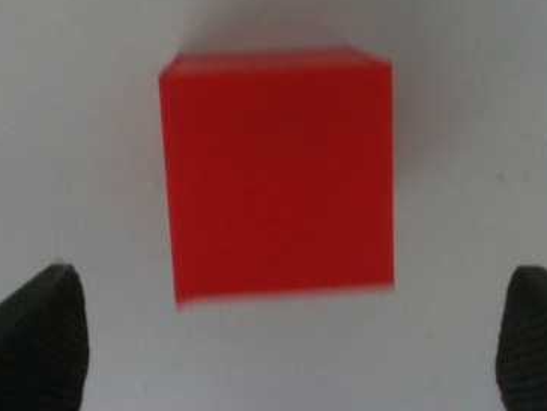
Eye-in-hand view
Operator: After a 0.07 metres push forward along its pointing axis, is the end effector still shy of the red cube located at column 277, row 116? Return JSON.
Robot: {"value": false}
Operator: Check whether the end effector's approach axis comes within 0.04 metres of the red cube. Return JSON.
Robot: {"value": true}
